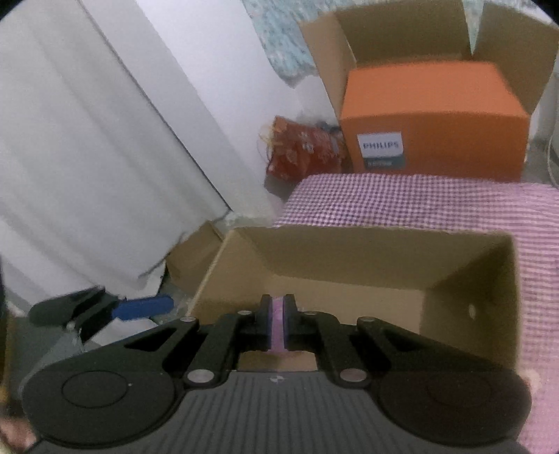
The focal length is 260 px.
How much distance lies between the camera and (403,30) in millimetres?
506

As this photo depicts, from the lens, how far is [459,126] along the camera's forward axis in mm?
368

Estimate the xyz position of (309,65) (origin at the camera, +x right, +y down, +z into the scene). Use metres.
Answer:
(0.146, -0.811, 1.034)

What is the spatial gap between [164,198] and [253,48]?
77.5cm

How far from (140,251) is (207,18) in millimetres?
1001

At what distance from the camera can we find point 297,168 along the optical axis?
91.6cm

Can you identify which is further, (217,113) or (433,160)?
(217,113)

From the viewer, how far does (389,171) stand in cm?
53.0

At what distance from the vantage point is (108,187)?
851 millimetres

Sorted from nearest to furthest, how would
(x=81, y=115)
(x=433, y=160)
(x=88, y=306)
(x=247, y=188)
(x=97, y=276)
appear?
(x=88, y=306) < (x=433, y=160) < (x=81, y=115) < (x=97, y=276) < (x=247, y=188)

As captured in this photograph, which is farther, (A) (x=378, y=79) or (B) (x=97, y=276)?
(B) (x=97, y=276)

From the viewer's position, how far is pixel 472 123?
0.35m

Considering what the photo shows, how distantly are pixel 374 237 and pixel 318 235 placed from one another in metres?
0.06

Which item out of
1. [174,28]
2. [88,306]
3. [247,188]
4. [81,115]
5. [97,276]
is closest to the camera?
[88,306]

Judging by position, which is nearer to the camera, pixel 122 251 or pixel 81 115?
pixel 81 115

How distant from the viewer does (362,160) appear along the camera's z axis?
54.0 cm

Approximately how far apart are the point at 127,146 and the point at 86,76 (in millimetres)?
358

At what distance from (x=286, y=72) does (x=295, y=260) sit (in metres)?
1.11

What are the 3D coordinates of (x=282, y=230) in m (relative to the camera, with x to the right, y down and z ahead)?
(0.005, -0.008, 0.279)

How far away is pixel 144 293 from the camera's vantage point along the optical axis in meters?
1.07

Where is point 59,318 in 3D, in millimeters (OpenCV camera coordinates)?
(-167, 61, 141)

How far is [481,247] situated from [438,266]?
5.1 cm

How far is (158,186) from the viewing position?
1027 mm
